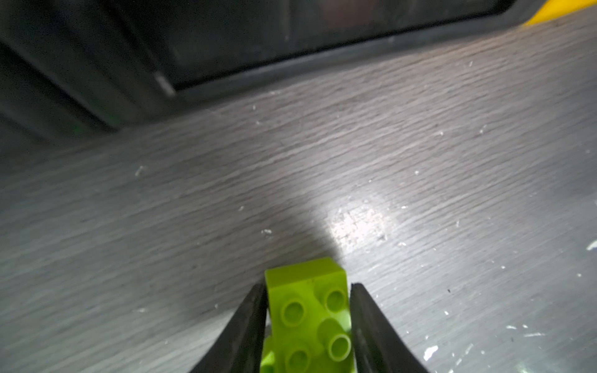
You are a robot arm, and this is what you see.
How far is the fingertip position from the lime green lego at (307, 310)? About 0.015 m
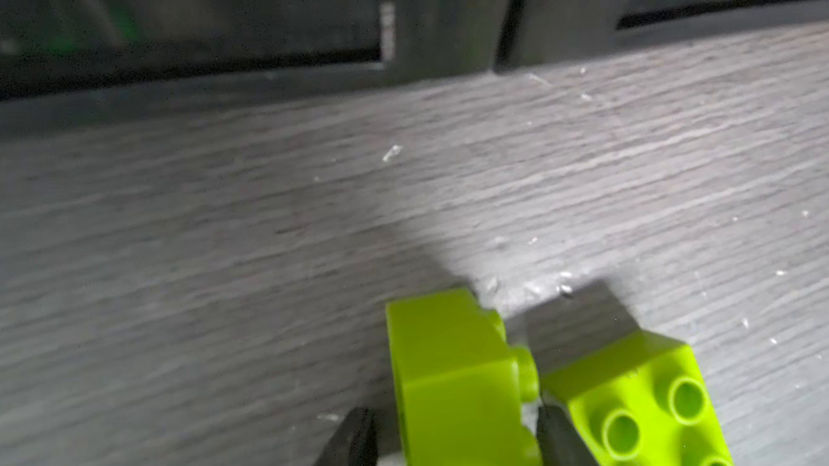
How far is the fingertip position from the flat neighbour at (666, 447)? About 0.047 m
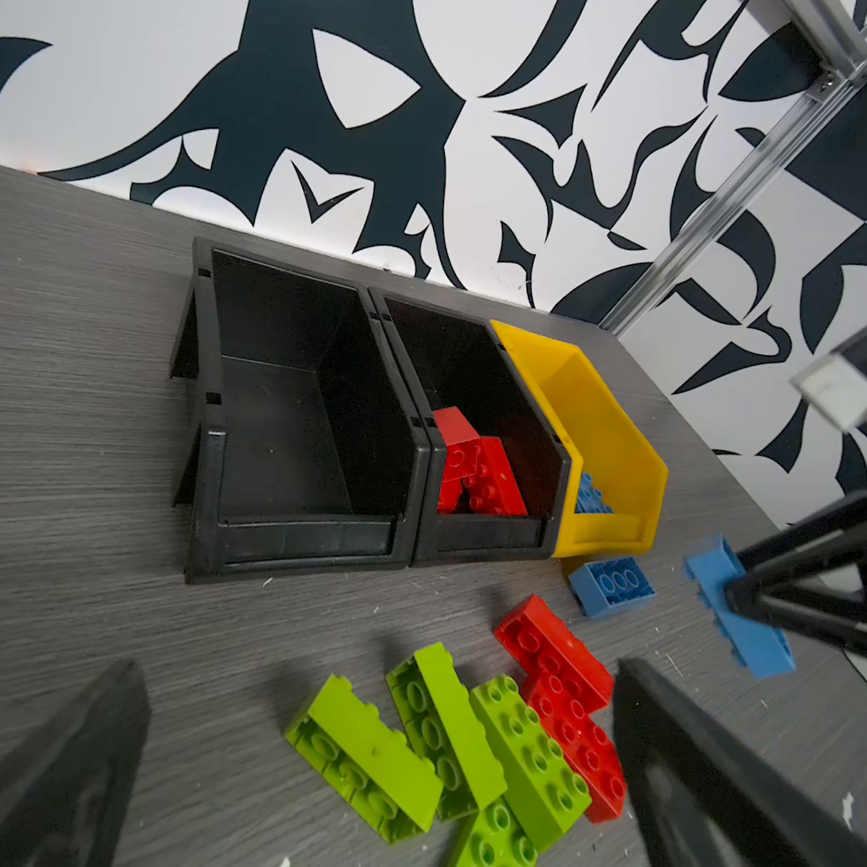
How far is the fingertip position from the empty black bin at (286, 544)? About 0.157 m
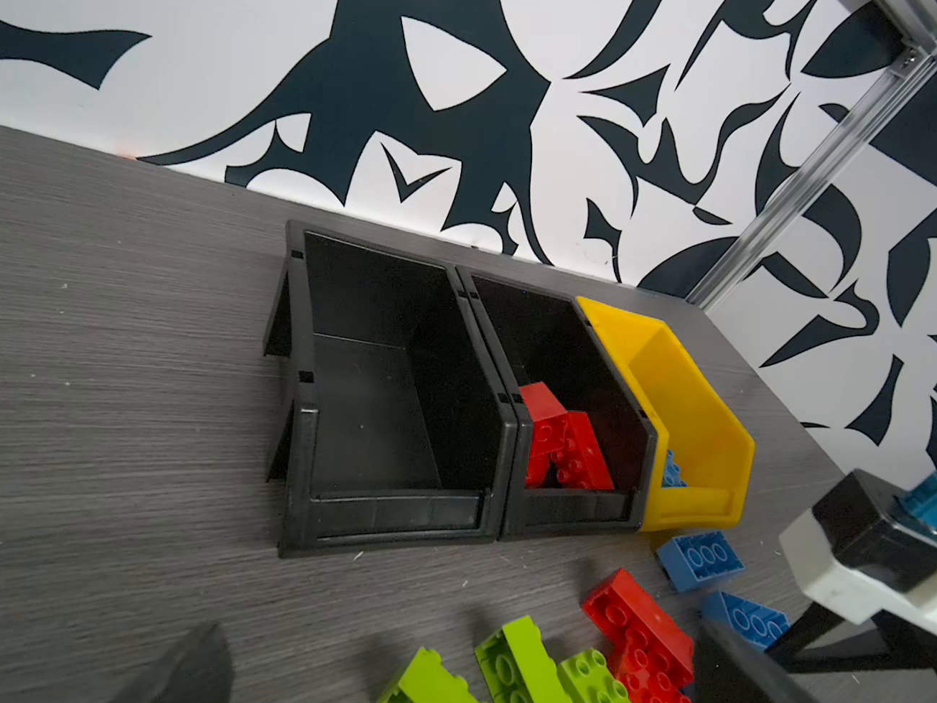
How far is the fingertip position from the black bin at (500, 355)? About 0.226 m
